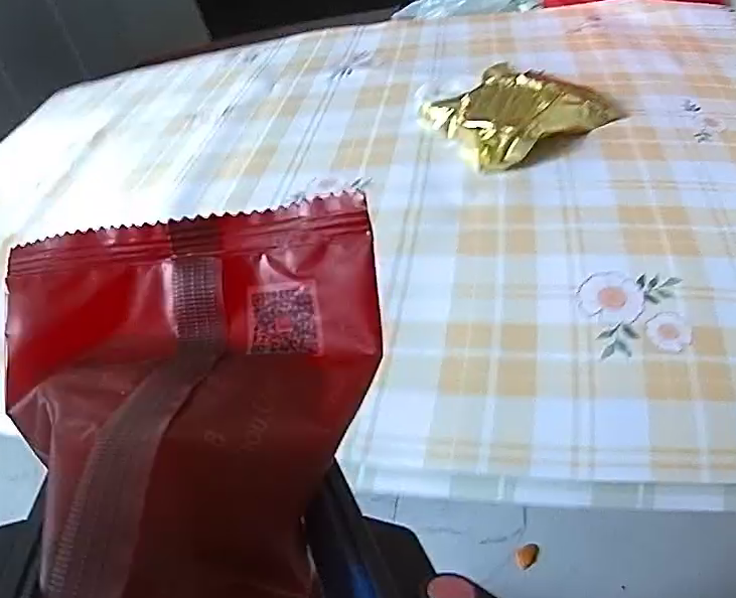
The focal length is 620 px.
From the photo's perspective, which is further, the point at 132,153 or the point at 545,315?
the point at 132,153

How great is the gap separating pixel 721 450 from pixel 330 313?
22.8 centimetres

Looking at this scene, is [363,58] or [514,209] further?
[363,58]

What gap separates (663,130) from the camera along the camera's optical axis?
439mm

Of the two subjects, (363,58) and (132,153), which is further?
(363,58)

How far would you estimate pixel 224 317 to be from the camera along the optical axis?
118mm

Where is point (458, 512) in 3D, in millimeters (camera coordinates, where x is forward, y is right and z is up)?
(777, 129, -273)

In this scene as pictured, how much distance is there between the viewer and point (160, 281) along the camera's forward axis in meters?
0.119

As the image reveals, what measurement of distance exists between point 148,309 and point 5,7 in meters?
1.938

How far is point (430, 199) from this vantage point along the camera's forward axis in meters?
0.424

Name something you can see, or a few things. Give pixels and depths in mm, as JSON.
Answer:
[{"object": "table", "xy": [597, 404], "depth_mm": 281}]

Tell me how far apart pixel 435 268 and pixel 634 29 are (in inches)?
17.15

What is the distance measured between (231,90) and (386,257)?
14.77 inches

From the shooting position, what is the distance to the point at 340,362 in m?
0.111

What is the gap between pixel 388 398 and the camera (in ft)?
1.008

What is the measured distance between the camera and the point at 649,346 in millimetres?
298

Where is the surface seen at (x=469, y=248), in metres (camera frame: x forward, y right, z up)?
(0.380, 0.063, 0.031)

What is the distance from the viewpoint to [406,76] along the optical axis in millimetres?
583
